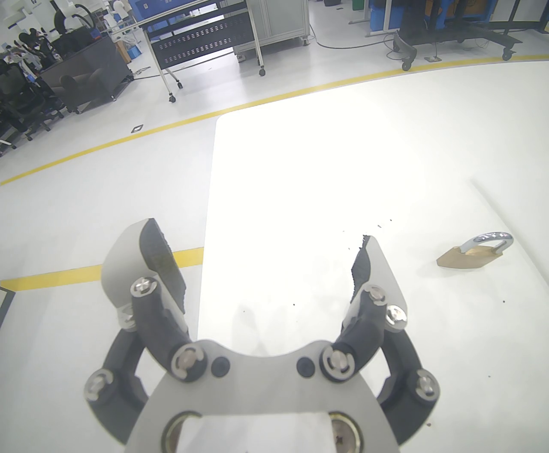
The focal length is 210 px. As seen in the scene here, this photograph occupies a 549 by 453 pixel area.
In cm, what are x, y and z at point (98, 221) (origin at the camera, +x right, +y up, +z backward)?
(-125.7, 4.3, -148.9)

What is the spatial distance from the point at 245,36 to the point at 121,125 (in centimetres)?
174.2

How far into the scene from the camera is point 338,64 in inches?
80.45

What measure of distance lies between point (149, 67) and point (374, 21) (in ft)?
12.51

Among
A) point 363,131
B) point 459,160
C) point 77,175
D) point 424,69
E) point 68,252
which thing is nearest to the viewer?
point 459,160

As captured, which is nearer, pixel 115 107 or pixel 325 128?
pixel 325 128

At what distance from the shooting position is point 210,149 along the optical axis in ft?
5.48

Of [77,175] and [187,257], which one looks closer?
[187,257]

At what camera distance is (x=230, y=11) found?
1835 millimetres

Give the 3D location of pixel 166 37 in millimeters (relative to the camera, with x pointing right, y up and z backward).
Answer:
(-1047, 1968, -2001)

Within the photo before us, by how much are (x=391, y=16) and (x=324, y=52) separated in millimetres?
908

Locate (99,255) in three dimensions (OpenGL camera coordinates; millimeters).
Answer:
(-1101, -185, -1306)

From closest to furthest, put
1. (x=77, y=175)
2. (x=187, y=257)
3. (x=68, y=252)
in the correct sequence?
(x=187, y=257) < (x=68, y=252) < (x=77, y=175)

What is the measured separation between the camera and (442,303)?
0.626ft

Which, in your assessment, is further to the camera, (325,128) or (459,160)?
(325,128)

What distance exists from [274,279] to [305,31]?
335.3cm

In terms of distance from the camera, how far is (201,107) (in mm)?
2142

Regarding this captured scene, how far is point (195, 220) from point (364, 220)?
3.847 feet

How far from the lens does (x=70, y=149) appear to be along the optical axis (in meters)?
2.37

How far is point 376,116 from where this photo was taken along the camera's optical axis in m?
0.36

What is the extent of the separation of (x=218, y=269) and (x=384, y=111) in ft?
1.28

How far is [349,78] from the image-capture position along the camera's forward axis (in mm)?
1829

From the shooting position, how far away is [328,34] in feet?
8.60
